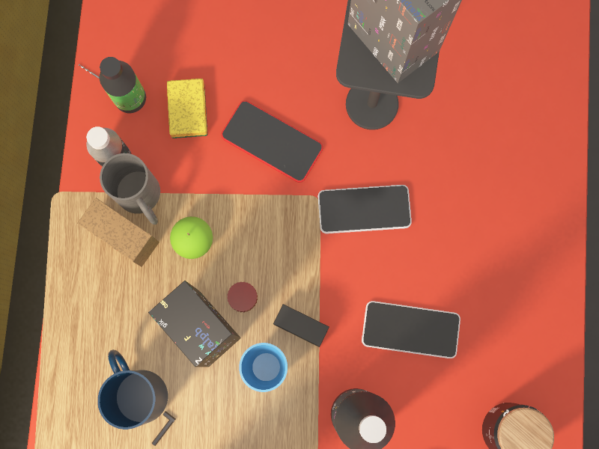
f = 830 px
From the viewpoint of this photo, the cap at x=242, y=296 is 1.3 m away.
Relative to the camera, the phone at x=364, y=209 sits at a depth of 1.3 m.
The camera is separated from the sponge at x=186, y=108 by 1.3 m.
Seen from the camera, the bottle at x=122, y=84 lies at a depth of 1.2 m.
